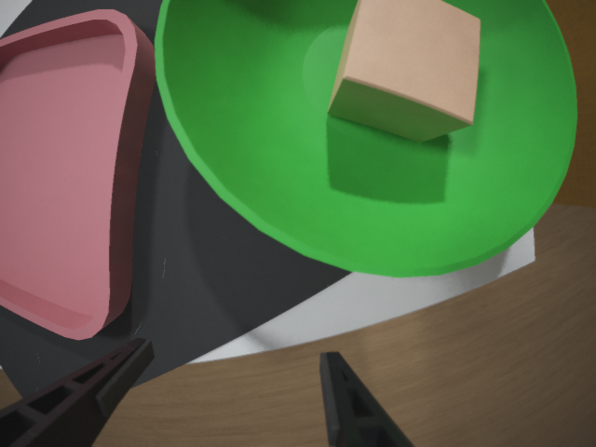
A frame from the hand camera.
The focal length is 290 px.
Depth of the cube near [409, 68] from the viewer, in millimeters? Approximately 88 millimeters
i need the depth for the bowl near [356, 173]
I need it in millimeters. Approximately 136 millimeters
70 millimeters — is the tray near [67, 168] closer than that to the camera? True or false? False
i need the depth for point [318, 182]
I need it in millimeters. Approximately 126 millimeters
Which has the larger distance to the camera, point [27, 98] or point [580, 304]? Point [580, 304]
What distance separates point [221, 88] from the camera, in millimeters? Approximately 110 millimeters
